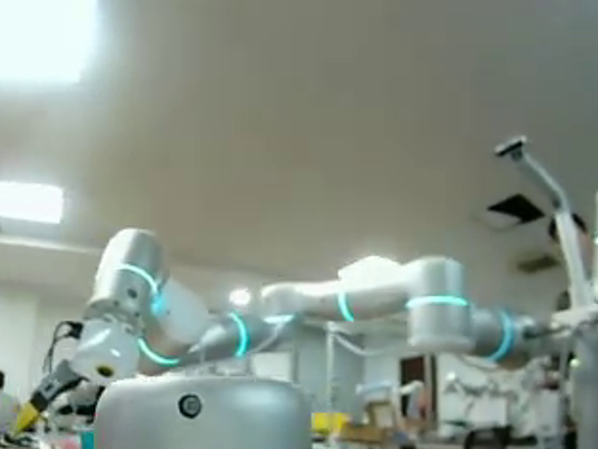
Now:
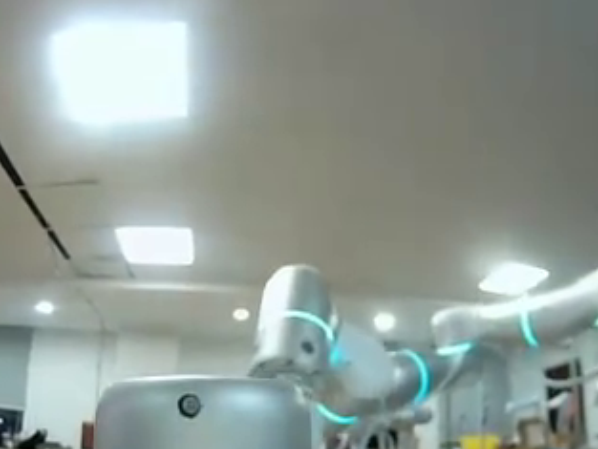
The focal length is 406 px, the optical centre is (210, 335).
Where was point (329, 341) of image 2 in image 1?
[153, 292]
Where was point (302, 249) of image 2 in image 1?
[166, 219]
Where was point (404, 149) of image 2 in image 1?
[279, 138]
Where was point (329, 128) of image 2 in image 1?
[210, 110]
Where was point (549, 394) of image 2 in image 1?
[401, 381]
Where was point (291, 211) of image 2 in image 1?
[161, 181]
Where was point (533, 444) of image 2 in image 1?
[382, 425]
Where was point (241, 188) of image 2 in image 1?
[116, 154]
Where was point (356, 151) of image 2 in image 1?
[232, 134]
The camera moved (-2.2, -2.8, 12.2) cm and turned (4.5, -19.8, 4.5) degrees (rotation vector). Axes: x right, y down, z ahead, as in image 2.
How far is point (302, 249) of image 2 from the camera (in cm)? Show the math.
Same point in image 1: (166, 219)
Lens distortion: small
Corrected for the turn = (166, 219) rotated by (-4.5, 19.8, -4.5) degrees = (300, 249)
Shift in x = 300 − 302 = -2 px, too small to triangulate
Depth by eye ≈ 329.1 cm
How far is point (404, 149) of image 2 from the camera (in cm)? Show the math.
Same point in image 1: (279, 138)
Lens distortion: too large to triangulate
Depth by eye ≈ 198.7 cm
